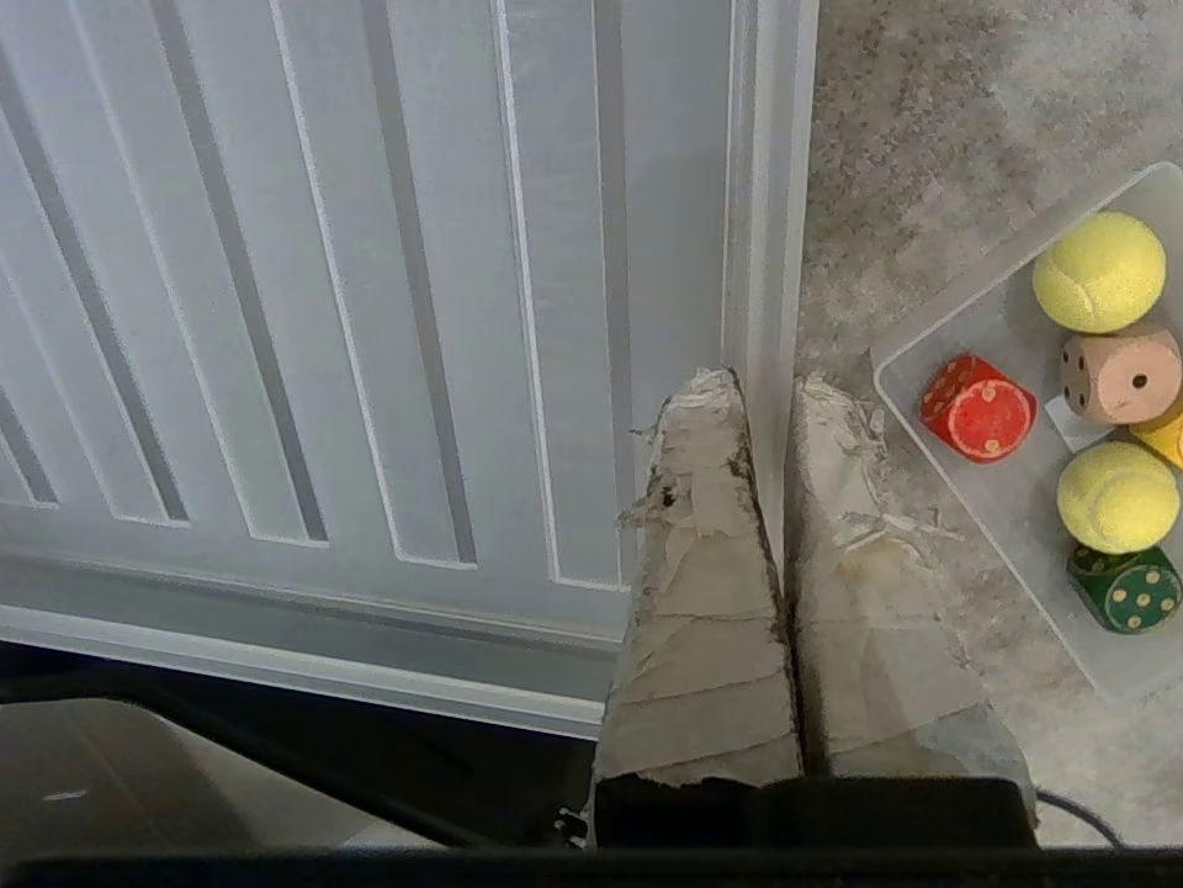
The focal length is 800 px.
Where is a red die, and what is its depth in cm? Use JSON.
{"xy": [979, 408], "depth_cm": 43.7}
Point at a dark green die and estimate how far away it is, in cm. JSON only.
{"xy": [1126, 583], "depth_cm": 47.3}
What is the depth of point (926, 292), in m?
0.471
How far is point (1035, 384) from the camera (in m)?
0.484
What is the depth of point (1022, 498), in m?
0.506
